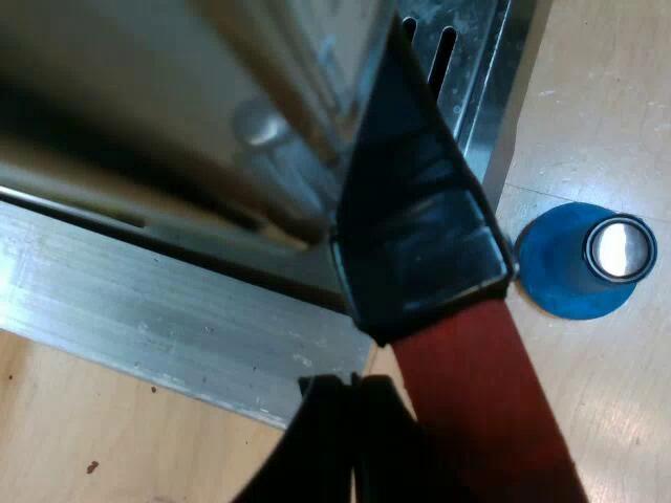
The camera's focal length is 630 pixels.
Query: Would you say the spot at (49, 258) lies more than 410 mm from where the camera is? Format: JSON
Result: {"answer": false}
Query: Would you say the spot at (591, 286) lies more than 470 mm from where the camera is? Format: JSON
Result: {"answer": false}
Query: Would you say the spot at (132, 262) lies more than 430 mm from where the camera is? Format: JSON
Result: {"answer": false}
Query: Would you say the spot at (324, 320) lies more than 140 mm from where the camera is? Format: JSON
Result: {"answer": true}
